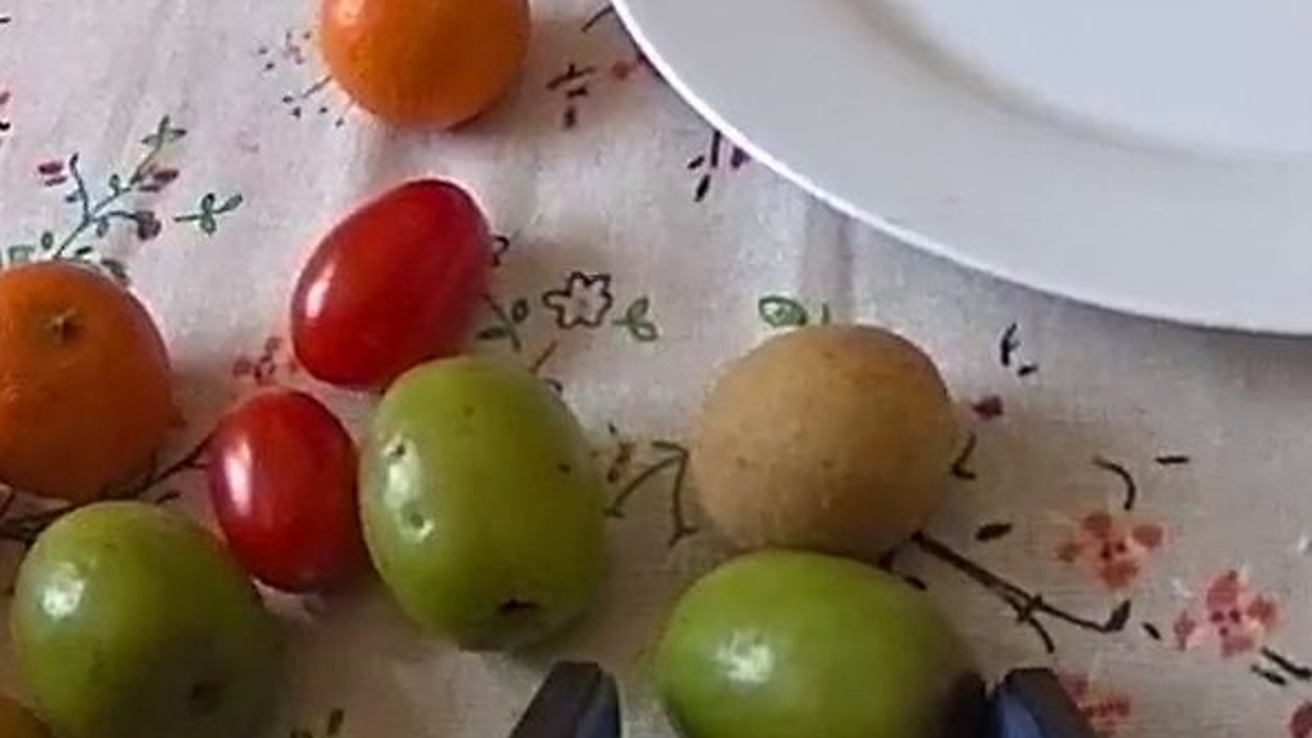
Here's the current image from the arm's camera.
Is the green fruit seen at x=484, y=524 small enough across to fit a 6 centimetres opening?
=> Yes.
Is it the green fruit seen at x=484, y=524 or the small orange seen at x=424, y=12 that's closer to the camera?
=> The green fruit.
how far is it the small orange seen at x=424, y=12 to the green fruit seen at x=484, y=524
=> 0.084 metres.
